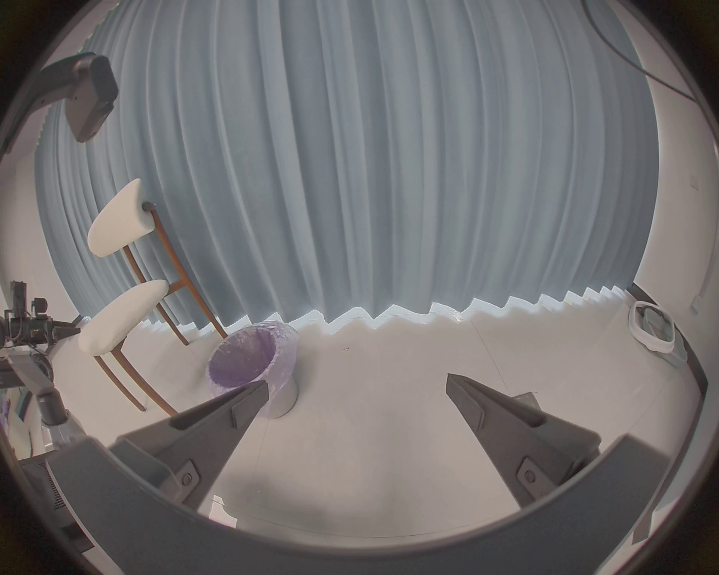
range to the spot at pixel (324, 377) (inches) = 24.9
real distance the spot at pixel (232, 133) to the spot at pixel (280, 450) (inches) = 37.7
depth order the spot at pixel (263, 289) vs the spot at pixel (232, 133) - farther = spot at pixel (263, 289)
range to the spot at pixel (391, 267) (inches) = 29.4
